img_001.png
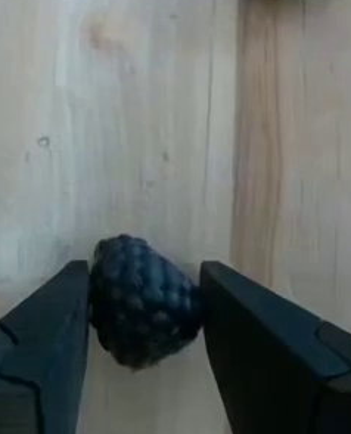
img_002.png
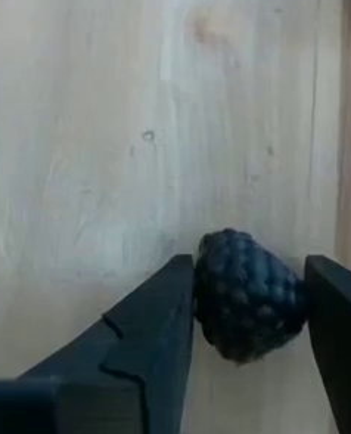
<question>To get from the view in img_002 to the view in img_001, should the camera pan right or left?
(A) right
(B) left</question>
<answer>(A) right</answer>
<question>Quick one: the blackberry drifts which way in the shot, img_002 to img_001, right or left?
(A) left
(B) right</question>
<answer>(A) left</answer>
